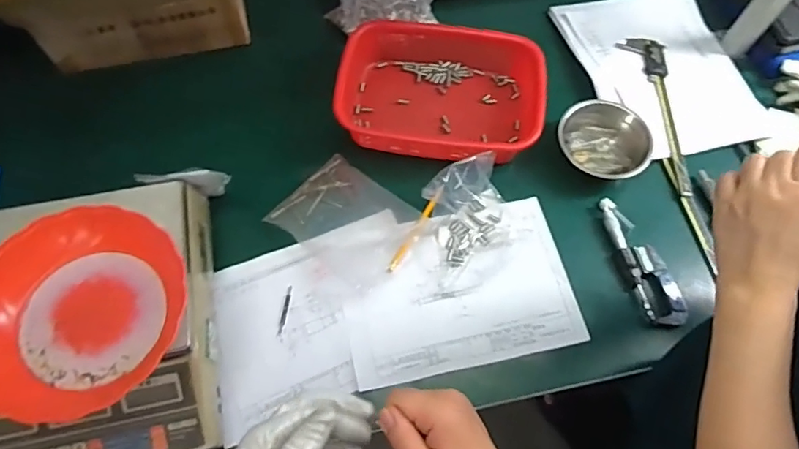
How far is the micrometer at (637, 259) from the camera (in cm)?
72.4
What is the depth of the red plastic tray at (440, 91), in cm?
80.4
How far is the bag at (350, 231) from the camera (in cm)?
73.7
